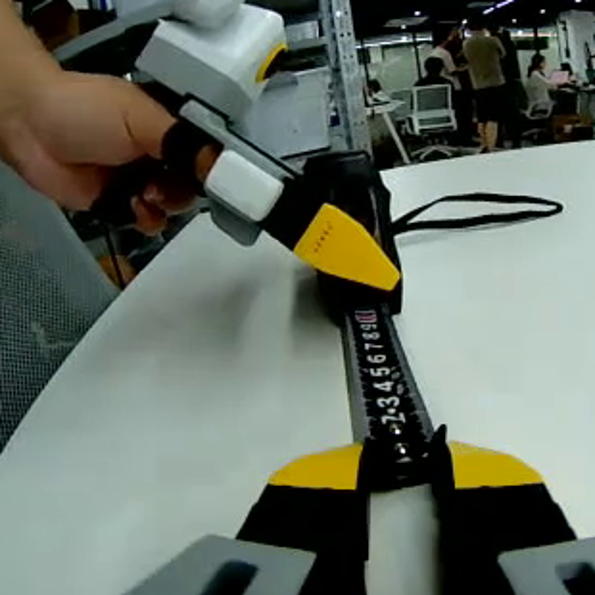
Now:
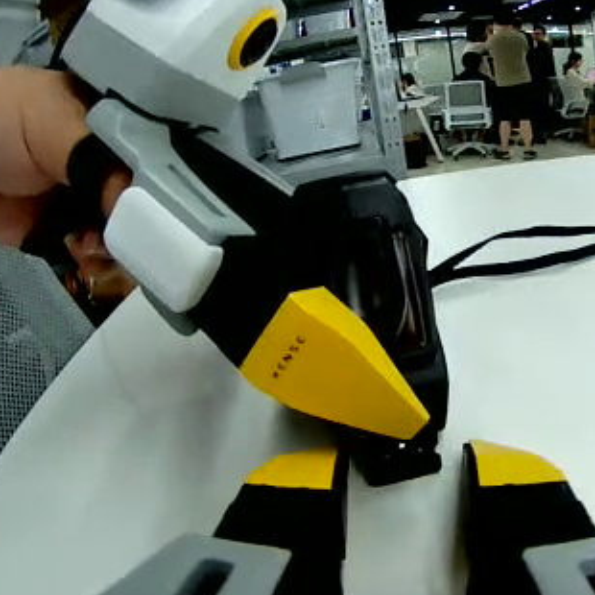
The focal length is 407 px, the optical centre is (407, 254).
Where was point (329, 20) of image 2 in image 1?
[298, 30]
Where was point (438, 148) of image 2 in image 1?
[405, 152]
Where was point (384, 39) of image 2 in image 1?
[353, 49]
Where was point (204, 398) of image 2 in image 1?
[229, 315]
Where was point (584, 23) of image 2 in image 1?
[549, 26]
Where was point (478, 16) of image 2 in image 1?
[444, 20]
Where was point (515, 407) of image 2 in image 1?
[448, 297]
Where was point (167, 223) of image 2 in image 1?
[242, 166]
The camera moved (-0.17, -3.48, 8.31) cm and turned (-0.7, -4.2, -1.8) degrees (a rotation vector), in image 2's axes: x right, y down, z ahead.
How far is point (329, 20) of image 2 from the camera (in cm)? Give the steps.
Same point in image 1: (298, 30)
Lens distortion: too large to triangulate
Depth ≈ 184.5 cm
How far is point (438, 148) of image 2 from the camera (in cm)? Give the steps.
Same point in image 1: (405, 152)
Lens distortion: small
Corrected for the turn = (405, 152) rotated by (0.7, 4.2, 1.8) degrees = (438, 147)
Shift in y = 147 - 148 = -1 px, too small to triangulate
Depth ≈ 427.2 cm
